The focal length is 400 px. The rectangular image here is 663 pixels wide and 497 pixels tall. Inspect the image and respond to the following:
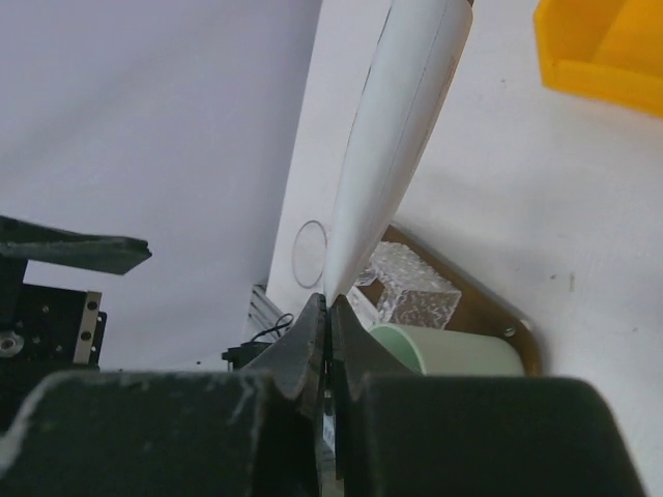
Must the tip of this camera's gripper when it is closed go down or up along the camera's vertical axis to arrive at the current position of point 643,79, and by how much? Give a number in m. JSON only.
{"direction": "up", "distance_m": 0.132}

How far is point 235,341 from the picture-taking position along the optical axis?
3.181 feet

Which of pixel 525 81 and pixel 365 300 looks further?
pixel 365 300

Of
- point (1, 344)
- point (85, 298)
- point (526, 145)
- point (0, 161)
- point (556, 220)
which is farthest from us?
point (0, 161)

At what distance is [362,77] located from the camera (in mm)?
634

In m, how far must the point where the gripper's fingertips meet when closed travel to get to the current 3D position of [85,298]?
0.20

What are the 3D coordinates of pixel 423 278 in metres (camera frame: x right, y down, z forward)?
(0.087, 0.026, 0.392)

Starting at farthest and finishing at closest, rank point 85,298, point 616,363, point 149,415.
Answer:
point 616,363, point 85,298, point 149,415

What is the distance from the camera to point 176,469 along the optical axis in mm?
29

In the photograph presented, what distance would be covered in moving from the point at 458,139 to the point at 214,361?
29.99 inches

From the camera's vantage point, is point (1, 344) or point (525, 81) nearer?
point (1, 344)

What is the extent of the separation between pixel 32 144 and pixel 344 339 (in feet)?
2.64

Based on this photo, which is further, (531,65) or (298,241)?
(298,241)

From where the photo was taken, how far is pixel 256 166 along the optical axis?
0.88 m

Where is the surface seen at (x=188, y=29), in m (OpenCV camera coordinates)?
(-0.273, -0.417, 0.750)

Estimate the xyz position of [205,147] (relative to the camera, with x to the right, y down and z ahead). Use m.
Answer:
(-0.260, -0.212, 0.821)

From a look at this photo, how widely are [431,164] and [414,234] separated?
88 millimetres

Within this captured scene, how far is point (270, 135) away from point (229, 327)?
45.4 centimetres

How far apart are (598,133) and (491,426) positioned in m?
0.38

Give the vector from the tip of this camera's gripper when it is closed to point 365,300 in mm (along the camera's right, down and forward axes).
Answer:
(44, 47, 383)

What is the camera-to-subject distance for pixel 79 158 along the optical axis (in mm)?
719

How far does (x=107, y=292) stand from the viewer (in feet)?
2.62

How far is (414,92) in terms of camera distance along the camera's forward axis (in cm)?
13.4

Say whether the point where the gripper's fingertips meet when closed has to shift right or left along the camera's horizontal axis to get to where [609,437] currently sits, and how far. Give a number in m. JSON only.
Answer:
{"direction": "right", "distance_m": 0.023}

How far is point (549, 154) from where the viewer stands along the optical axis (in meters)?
0.36

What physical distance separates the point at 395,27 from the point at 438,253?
35.1 centimetres

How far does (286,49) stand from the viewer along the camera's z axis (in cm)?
84.9
